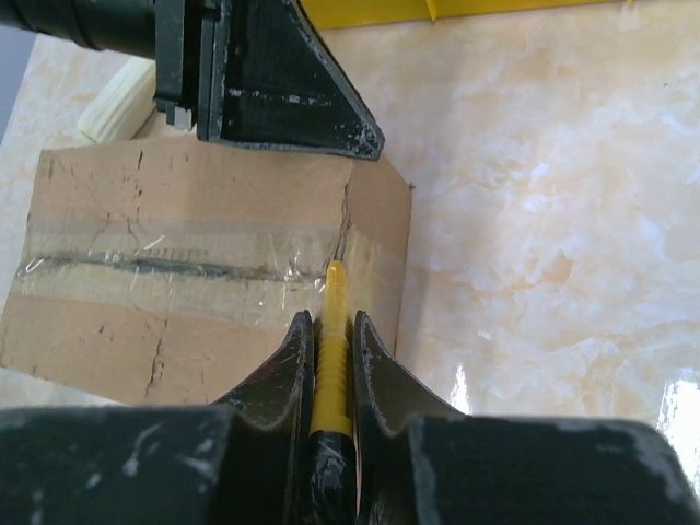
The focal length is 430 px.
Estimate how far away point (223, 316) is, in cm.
23.0
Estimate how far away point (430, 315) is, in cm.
28.9
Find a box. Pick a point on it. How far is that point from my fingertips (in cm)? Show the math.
Where the fingertips would meet: pixel (339, 324), depth ≈ 14.9 cm
Box: pixel (176, 251), depth ≈ 25.2 cm
Forward = object depth - fingertip depth = 25.2 - 14.9 = 10.3 cm
Right of the fingertips ≈ -9.9 cm
Down from the fingertips ≈ -2.9 cm
Straight-line distance = √(forward² + right² + down²) = √(10.3² + (-9.9)² + (-2.9)²) = 14.6 cm
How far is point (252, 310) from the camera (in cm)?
22.4
